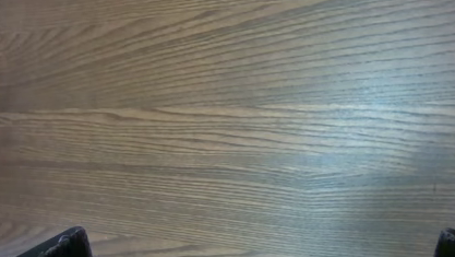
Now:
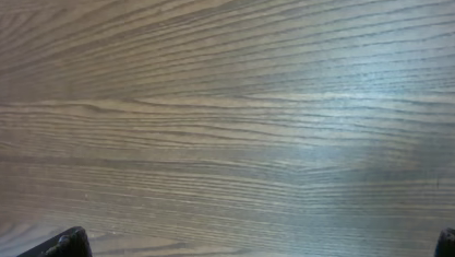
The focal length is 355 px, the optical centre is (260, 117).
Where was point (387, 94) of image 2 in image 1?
[388, 106]
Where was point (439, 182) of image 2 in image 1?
[435, 187]
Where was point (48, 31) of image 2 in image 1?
[76, 45]
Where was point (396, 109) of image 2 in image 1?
[396, 120]
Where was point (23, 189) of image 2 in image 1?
[41, 192]
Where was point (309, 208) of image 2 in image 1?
[314, 211]
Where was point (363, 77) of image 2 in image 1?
[366, 90]
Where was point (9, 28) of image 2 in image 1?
[39, 42]
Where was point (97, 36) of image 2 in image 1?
[121, 50]
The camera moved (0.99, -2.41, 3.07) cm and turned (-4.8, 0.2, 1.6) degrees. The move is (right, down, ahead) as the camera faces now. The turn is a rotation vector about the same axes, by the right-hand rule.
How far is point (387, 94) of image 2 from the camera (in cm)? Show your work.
Same point in image 1: (388, 106)
Lens distortion: small
Without the rotation = (388, 106) rotated by (4.8, -0.2, -1.6) degrees = (387, 73)
Disparity in y = 73 - 94 = -21 px
Pixels from centre = 73 - 117 = -44 px
Depth = (focal length * move down - pixels from centre * move ahead) / disparity = (355 * (-2.41) - (-44) * 3.07) / (-21) = (-855.55 - (-135.08)) / (-21) = -720.47 / (-21) = 34.3 cm
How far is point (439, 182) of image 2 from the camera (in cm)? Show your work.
Same point in image 1: (435, 187)
Lens distortion: small
Without the rotation = (435, 187) rotated by (4.8, -0.2, -1.6) degrees = (433, 152)
Disparity in y = 152 - 182 = -30 px
Pixels from centre = 152 - 117 = 35 px
Depth = (focal length * move down - pixels from centre * move ahead) / disparity = (355 * (-2.41) - 35 * 3.07) / (-30) = (-855.55 - 107.45) / (-30) = -963 / (-30) = 32.1 cm
